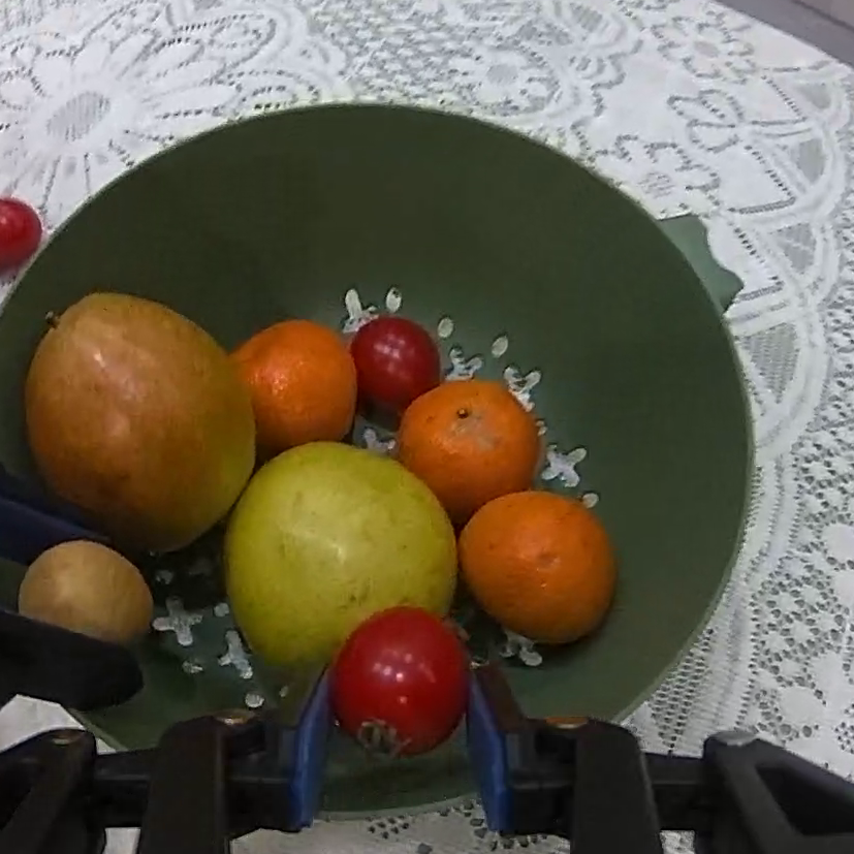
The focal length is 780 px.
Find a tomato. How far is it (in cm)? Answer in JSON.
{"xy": [401, 682], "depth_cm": 14.0}
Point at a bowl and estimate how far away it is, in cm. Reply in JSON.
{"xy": [659, 302], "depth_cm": 20.8}
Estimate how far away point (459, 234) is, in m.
0.245
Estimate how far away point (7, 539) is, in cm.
14.8
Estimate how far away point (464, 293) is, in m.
0.264
